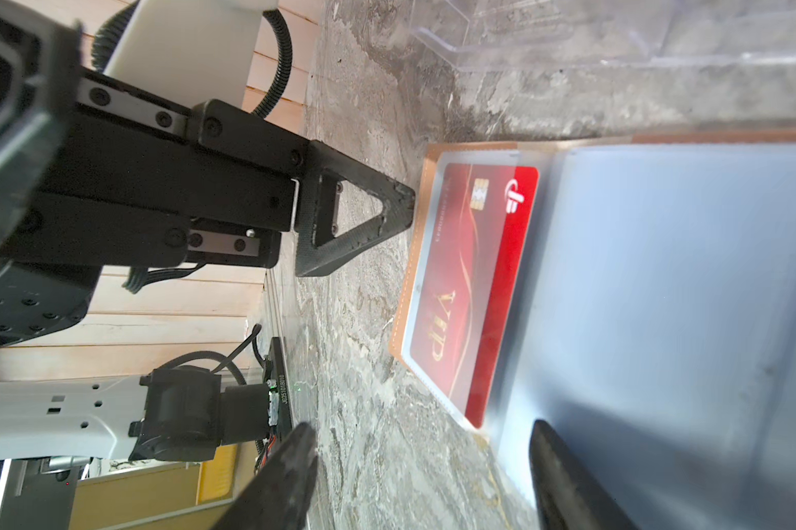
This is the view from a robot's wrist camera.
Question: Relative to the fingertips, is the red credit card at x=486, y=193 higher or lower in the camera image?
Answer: higher

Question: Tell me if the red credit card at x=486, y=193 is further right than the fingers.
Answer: yes

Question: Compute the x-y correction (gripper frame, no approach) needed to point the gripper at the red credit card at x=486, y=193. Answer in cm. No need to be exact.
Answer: 2 to the right / 5 up

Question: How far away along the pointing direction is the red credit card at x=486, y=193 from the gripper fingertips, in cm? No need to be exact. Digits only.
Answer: 6

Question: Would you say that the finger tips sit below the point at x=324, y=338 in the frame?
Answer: yes

